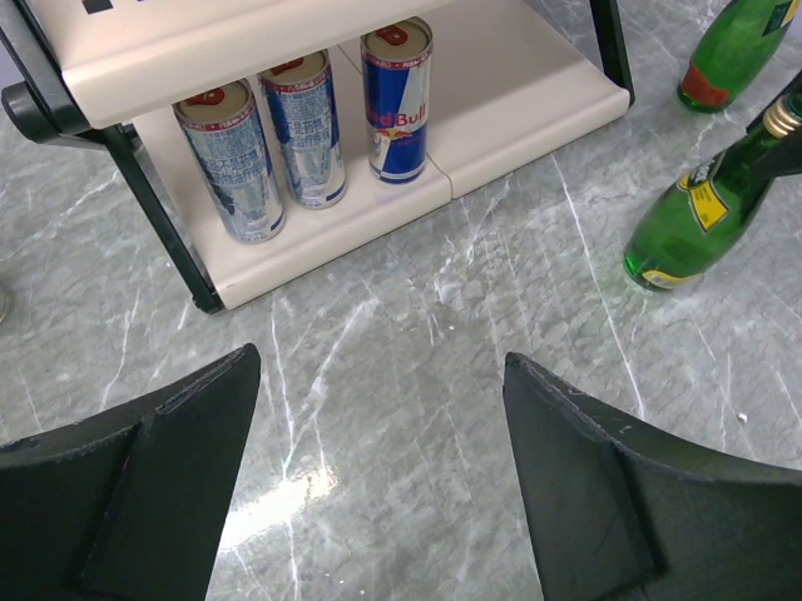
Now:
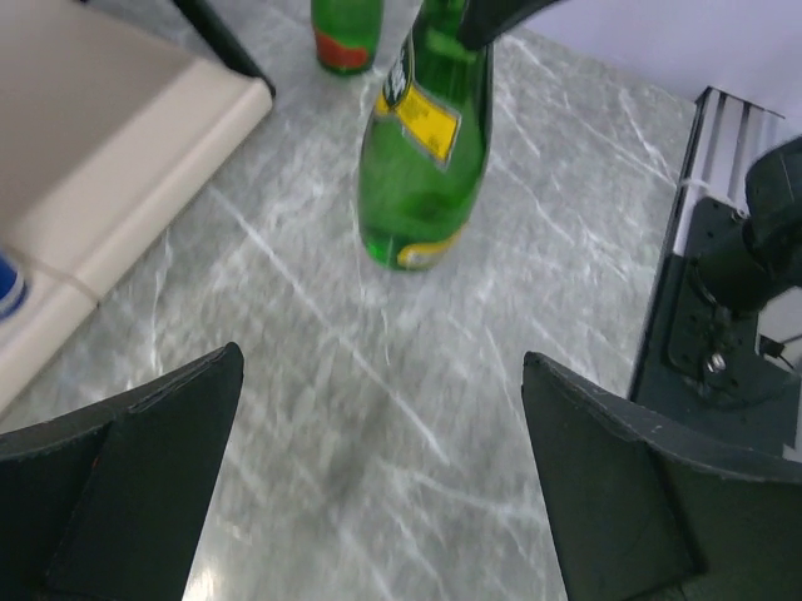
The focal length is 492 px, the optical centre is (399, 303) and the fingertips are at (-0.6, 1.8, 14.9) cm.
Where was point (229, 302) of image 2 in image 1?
[534, 239]
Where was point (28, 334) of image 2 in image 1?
[407, 199]
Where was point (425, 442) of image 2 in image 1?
[635, 407]
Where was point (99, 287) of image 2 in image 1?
[457, 190]
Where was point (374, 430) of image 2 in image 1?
[599, 376]
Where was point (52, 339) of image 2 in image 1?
[417, 209]
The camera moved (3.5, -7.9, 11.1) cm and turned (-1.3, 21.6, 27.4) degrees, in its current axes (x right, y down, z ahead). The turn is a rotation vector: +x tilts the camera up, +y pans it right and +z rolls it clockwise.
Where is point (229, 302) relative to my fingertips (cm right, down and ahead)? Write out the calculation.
In image 1: (534, 239)
Lens distortion: small
Corrected for the turn = (534, 239) rotated by (1.3, -21.6, -27.4) degrees = (306, 218)
Disparity in y = 218 − 302 = -84 px
Pixels from centre = 218 − 303 = -85 px
Depth = (focal length × move down − pixels from centre × move ahead) / disparity = (492 × (-7.9) − (-85) × 11.1) / (-84) = (-3886.8 − (-943.5)) / (-84) = -2943.3 / (-84) = 35.0 cm
Right of the camera = (x − centre x) × depth / focal length = (229 − 399) × 35.0 / 492 = -12.1 cm
Down from the camera = (y − centre y) × depth / focal length = (302 − 303) × 35.0 / 492 = -0.1 cm
From the fingertips = (right, down, depth) − fingertips = (-12.1, -0.1, 35.0) − (-0.6, 1.8, 14.9) = (-11.5, -1.9, 20.1) cm
Is that point where the fingertips would close? no
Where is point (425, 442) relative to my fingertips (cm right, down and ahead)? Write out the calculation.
In image 1: (635, 407)
Lens distortion: small
Corrected for the turn = (635, 407) rotated by (1.3, -21.6, -27.4) degrees = (455, 319)
Disparity in y = 319 − 442 = -123 px
Pixels from centre = 319 − 303 = 16 px
Depth = (focal length × move down − pixels from centre × move ahead) / disparity = (492 × (-7.9) − 16 × 11.1) / (-123) = (-3886.8 − 177.6) / (-123) = -4064.4 / (-123) = 33.0 cm
Right of the camera = (x − centre x) × depth / focal length = (425 − 399) × 33.0 / 492 = 1.7 cm
Down from the camera = (y − centre y) × depth / focal length = (442 − 303) × 33.0 / 492 = 9.3 cm
From the fingertips = (right, down, depth) − fingertips = (1.7, 9.3, 33.0) − (-0.6, 1.8, 14.9) = (2.3, 7.5, 18.1) cm
Is that point where the fingertips would close? no
